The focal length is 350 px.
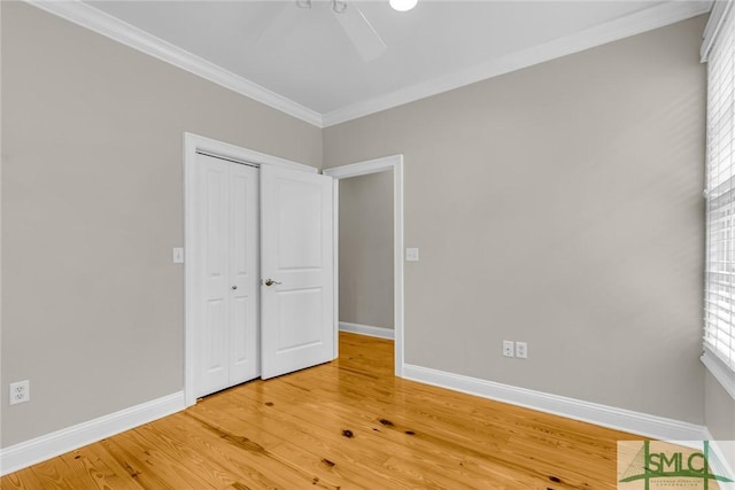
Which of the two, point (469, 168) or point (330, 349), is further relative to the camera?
point (330, 349)

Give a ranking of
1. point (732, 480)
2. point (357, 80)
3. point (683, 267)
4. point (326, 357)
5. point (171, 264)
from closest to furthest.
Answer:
point (732, 480) < point (683, 267) < point (171, 264) < point (357, 80) < point (326, 357)

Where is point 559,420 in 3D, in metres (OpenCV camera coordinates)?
(1.36, 1.24, 2.44)

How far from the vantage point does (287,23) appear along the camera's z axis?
6.30 feet

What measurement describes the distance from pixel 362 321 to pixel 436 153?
2.92 m

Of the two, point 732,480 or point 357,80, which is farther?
point 357,80

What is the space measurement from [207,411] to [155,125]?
2.16 m

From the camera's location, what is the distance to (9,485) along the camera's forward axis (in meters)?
1.76

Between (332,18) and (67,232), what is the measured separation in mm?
2140

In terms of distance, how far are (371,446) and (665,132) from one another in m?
2.69

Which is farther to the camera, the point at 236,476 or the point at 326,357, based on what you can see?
the point at 326,357

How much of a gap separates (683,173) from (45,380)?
4.03 m

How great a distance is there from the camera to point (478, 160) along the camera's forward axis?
2906 mm

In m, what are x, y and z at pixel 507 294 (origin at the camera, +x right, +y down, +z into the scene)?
(1.11, 0.39, 2.75)

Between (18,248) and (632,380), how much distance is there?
380 centimetres

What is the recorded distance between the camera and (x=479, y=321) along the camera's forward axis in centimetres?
288

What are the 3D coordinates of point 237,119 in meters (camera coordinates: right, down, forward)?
(-1.16, -1.12, 3.08)

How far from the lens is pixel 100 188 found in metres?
2.26

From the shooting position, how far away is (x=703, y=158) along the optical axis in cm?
209

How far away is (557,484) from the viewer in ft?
5.72

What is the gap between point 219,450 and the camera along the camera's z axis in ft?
6.76

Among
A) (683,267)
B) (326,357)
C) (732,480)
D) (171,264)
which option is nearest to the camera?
(732,480)

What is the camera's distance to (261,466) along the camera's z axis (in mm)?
1906
